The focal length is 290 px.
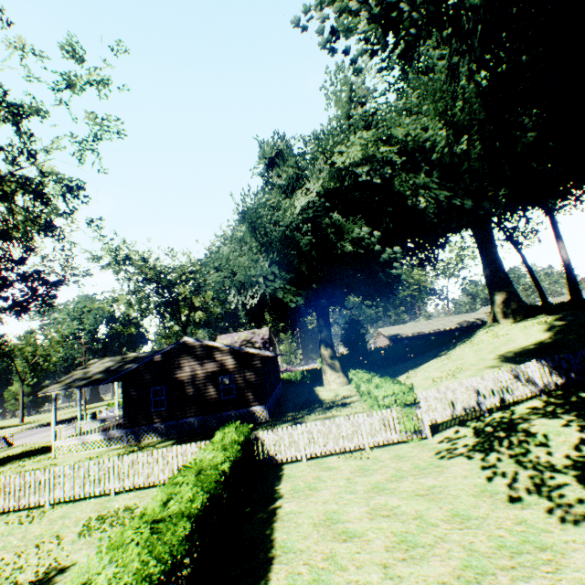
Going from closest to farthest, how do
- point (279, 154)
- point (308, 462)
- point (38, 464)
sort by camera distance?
point (308, 462) < point (38, 464) < point (279, 154)

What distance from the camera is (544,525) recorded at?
230 inches

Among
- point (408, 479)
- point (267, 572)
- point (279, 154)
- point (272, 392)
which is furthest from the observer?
point (279, 154)

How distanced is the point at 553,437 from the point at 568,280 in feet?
76.7

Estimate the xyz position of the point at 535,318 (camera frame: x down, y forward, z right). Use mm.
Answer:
(2157, 24219, 20094)

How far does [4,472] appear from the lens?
728 inches

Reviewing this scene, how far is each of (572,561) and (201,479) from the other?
6.99m

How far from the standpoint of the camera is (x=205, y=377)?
21.3m

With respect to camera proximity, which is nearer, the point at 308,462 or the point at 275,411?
the point at 308,462

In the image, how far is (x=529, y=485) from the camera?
286 inches

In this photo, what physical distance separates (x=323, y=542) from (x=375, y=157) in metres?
21.9

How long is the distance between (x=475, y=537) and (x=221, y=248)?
27.7m

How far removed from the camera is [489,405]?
501 inches

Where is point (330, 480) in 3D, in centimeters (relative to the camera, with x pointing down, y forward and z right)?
(609, 948, 123)

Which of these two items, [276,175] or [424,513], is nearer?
[424,513]

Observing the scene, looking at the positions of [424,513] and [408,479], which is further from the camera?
[408,479]

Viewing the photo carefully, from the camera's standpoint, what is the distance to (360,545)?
6156 millimetres

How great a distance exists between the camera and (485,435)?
10695 millimetres

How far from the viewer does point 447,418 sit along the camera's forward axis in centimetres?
1171

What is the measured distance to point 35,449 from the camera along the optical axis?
24984mm

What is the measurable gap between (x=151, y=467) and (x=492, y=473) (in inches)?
463

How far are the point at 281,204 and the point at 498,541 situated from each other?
2030 cm

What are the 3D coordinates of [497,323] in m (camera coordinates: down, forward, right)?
(2.91, 27.77, 19.48)
